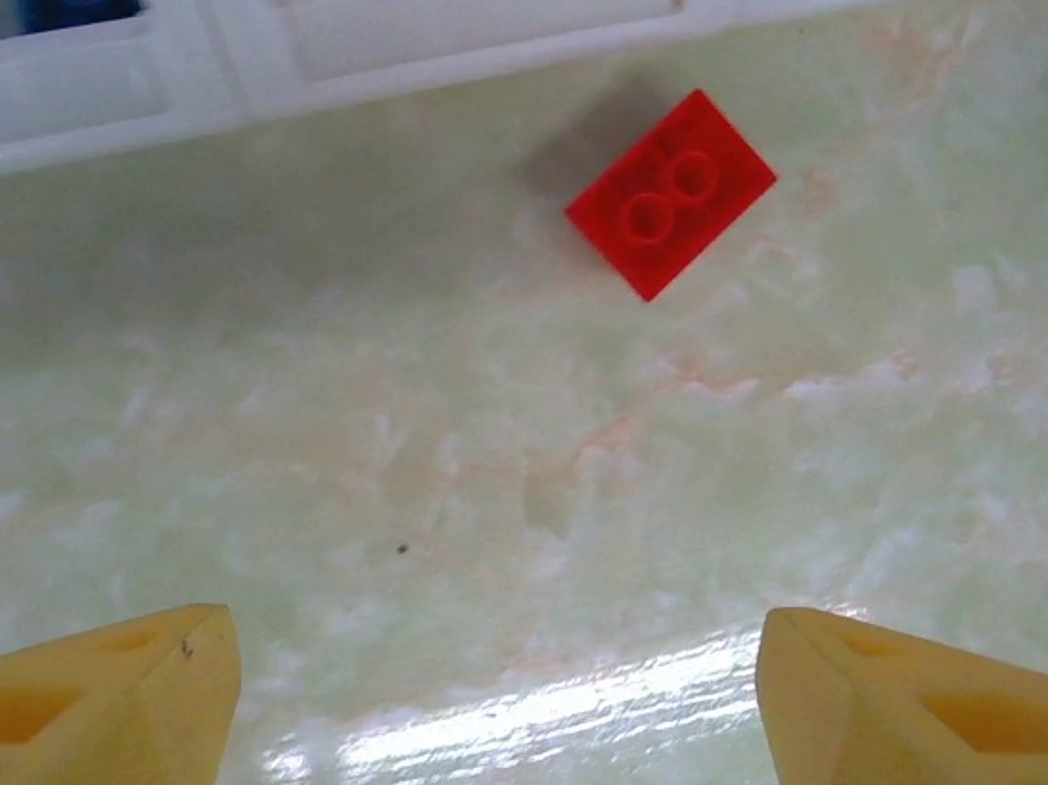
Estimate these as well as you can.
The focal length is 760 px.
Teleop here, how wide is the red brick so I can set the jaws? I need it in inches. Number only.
1.2
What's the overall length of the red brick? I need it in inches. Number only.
1.9
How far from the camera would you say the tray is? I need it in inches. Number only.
6.6
